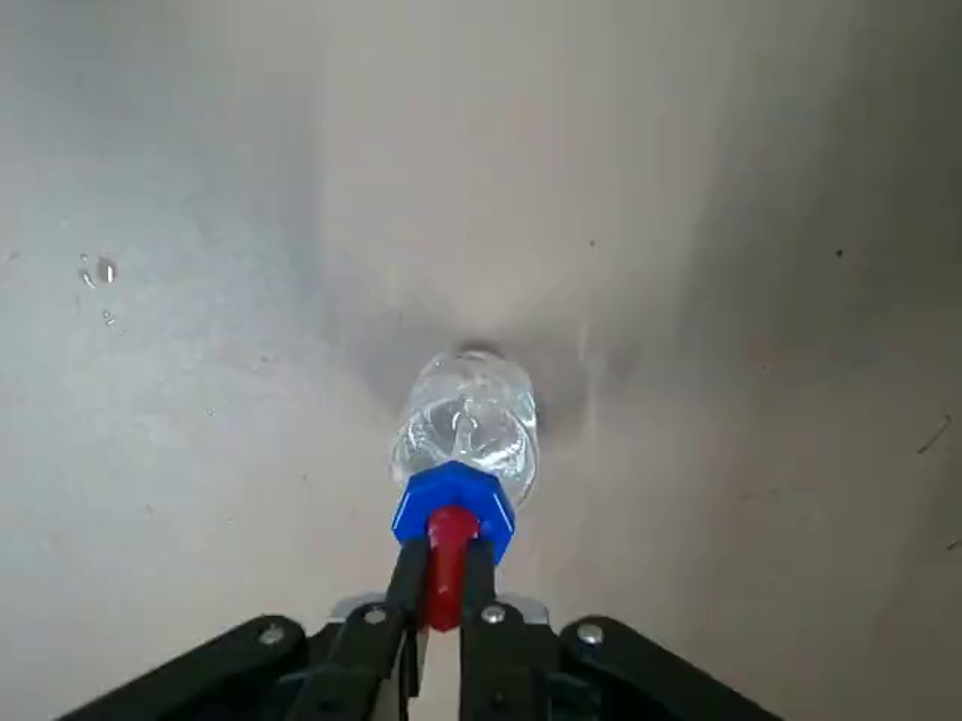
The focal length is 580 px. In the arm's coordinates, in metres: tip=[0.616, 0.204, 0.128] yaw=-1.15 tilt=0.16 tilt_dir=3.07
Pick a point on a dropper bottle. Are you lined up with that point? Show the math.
Dropper bottle: at (462, 437)
Where the gripper would land: (484, 414)
Error right in the image ≈ -0.002 m
Error up in the image ≈ 0.018 m (as if seen from straight overhead; perspective puts the point's pixel below the landing spot)
Image right, in the arm's axes = (cos(yaw), sin(yaw)) = (cos(-1.15), sin(-1.15)) = (0.408, -0.913)
Image up, in the arm's axes = (-sin(yaw), cos(yaw)) = (0.913, 0.408)
Move = error right × image right + error up × image up = -0.002 × (0.408, -0.913) + 0.018 × (0.913, 0.408) = (0.016, 0.009) m
Goal = tip + move = (0.616, 0.204) + (0.016, 0.009) = (0.632, 0.213) m
Length of the move = √(0.016² + 0.009²) = 0.018 m
Lined up (within 0.02 m)? 0.018 < 0.02, so yes
